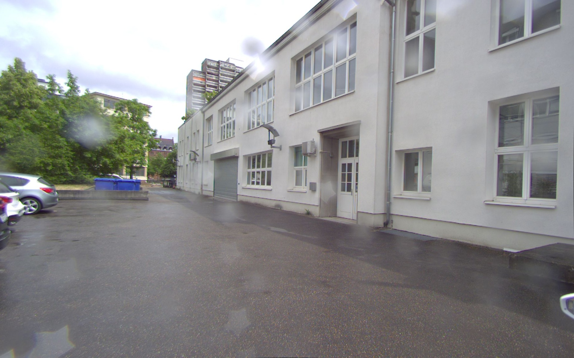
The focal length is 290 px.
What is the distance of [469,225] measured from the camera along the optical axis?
752 centimetres

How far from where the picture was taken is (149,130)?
54.8 m

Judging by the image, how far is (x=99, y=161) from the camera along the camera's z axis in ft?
81.0

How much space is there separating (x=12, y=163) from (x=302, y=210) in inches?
869

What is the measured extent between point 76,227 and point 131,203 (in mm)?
9841

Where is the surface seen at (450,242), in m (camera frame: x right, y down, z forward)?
(4.19, 1.53, 7.65)

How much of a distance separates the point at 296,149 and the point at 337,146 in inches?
117

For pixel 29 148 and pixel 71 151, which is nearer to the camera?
pixel 29 148

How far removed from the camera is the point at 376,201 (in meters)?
9.76

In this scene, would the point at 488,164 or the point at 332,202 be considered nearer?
the point at 488,164

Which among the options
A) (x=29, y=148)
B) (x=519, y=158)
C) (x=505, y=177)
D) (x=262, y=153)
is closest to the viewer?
(x=519, y=158)

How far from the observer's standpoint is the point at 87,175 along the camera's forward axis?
24.9 m

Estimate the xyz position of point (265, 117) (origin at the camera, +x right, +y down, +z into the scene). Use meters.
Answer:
(-1.44, -3.73, 17.76)

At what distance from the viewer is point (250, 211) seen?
13.0 meters

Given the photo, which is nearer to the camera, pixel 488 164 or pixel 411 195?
pixel 488 164

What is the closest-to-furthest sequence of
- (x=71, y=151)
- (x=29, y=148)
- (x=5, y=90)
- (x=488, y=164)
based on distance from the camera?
1. (x=488, y=164)
2. (x=29, y=148)
3. (x=71, y=151)
4. (x=5, y=90)

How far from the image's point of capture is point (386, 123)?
9857 mm

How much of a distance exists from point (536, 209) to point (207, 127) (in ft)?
90.6

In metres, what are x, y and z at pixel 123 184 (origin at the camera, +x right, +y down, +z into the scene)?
(-11.92, 0.23, 21.18)

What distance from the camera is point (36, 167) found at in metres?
21.6

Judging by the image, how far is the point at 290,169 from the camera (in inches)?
585

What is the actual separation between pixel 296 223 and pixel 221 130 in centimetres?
1767

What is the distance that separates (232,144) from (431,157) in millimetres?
16125
